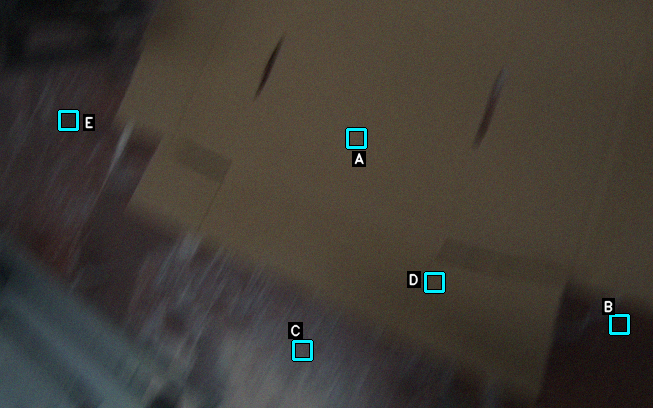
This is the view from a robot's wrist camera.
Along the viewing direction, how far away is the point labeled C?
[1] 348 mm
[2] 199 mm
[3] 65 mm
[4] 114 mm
2
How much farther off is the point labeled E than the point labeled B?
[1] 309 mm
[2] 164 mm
2
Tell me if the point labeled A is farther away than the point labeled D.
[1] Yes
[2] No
1
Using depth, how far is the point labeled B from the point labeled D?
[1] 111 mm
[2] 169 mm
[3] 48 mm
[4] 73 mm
4
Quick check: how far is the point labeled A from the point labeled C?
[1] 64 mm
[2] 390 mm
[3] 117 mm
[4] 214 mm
3
